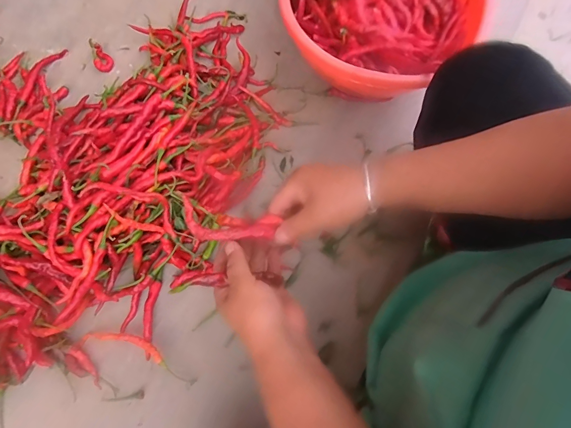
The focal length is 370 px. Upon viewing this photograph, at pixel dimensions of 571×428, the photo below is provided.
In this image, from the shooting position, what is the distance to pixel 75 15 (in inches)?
27.97

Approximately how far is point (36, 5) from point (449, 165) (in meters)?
0.810

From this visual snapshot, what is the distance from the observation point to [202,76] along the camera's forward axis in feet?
2.069

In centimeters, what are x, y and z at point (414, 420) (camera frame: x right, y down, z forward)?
(10.2, 16.3, 29.5)

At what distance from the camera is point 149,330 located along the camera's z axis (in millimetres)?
496

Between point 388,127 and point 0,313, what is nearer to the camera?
point 0,313

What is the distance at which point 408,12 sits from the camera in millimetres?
576

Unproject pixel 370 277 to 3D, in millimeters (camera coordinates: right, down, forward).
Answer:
(126, 94, 551)

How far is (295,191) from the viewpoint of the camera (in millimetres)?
364

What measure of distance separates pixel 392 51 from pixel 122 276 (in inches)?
19.40

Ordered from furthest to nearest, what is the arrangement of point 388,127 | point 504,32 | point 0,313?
point 504,32 > point 388,127 > point 0,313

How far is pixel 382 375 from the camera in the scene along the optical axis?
36.6 cm

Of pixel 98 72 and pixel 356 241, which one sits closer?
pixel 356 241

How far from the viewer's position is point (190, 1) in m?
0.719

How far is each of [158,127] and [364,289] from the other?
37.4 cm

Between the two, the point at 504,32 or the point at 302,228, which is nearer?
the point at 302,228

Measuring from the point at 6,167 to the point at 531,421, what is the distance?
708 mm

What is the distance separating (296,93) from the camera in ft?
2.174

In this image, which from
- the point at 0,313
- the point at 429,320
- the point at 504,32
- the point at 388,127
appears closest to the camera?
the point at 429,320

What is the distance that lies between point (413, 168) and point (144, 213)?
0.343m

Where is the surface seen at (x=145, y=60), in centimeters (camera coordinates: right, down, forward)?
(-25.0, -27.2, 66.2)

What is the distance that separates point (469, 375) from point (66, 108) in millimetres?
678

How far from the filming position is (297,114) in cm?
65.5
